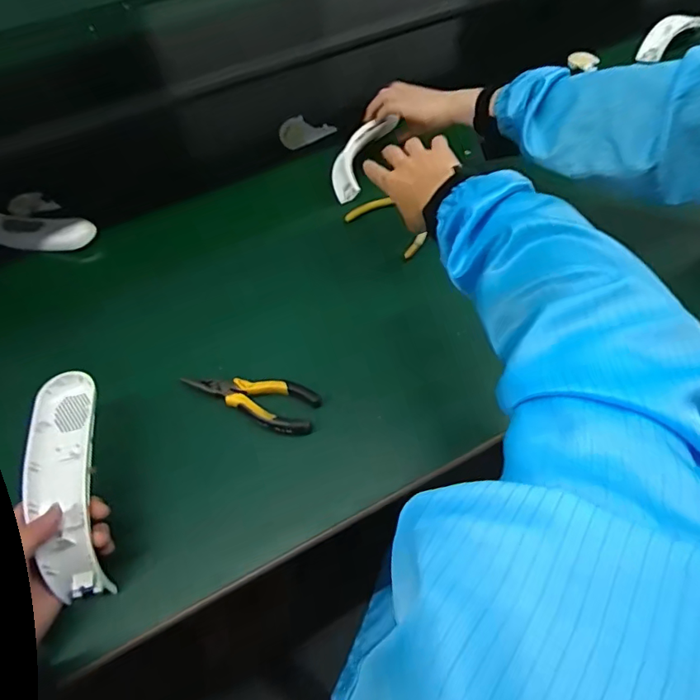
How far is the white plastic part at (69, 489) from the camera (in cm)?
43.8
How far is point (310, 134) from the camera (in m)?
0.77
